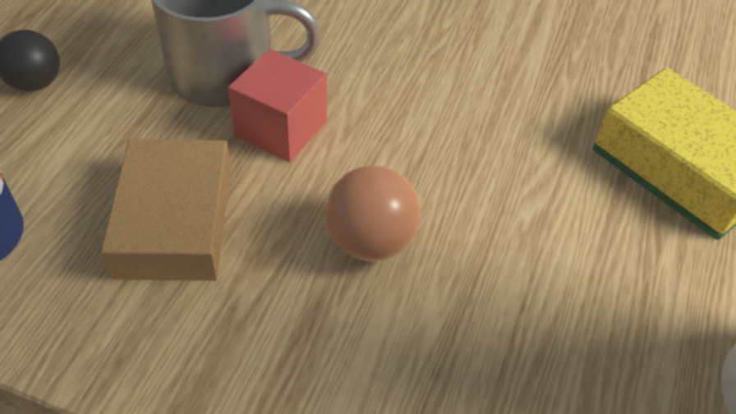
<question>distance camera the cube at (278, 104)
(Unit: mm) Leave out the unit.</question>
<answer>491</answer>
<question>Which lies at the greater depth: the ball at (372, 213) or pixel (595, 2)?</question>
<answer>pixel (595, 2)</answer>
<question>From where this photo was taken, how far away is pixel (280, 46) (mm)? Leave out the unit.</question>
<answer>596</answer>
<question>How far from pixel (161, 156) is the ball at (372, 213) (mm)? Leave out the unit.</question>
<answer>144</answer>
